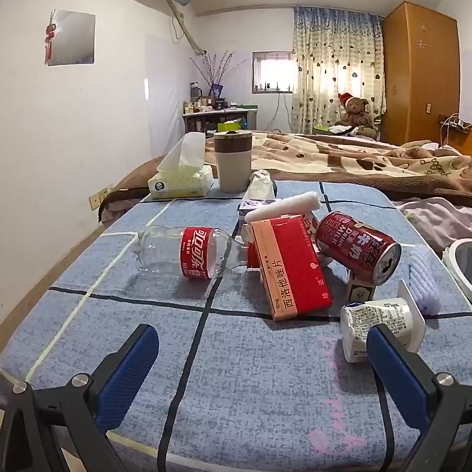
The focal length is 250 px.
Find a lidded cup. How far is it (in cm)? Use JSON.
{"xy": [233, 161], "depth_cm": 50.9}
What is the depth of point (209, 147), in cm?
118.9
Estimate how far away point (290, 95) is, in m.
2.387
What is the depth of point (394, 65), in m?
1.679
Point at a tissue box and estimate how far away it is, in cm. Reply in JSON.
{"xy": [180, 179], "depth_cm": 50.6}
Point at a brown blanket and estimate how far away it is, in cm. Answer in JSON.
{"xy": [390, 166], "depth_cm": 96.2}
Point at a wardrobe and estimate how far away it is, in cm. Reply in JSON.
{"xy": [421, 69], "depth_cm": 137.5}
